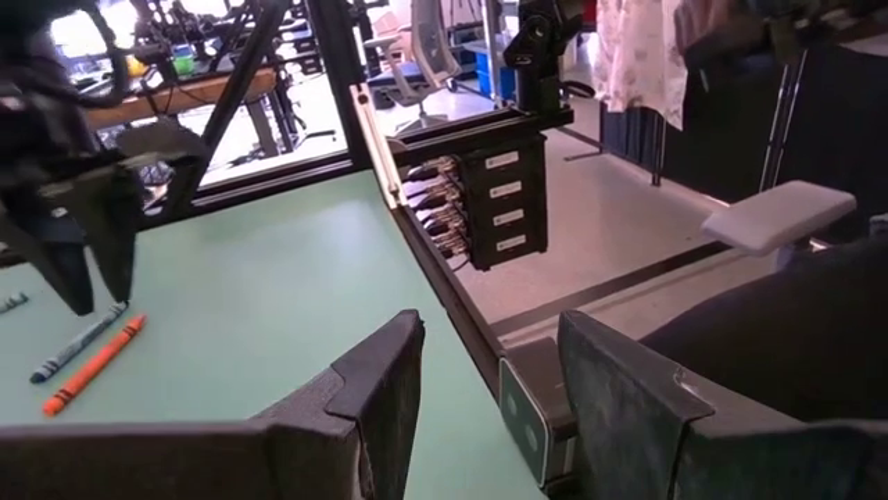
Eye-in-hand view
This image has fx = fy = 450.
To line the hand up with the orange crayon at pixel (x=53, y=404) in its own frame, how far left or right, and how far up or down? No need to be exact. 25 centimeters to the left / 12 centimeters down
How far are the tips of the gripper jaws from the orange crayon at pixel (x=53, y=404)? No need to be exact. around 31 centimeters
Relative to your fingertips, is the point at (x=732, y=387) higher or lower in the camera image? lower
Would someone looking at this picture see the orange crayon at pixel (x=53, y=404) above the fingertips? no
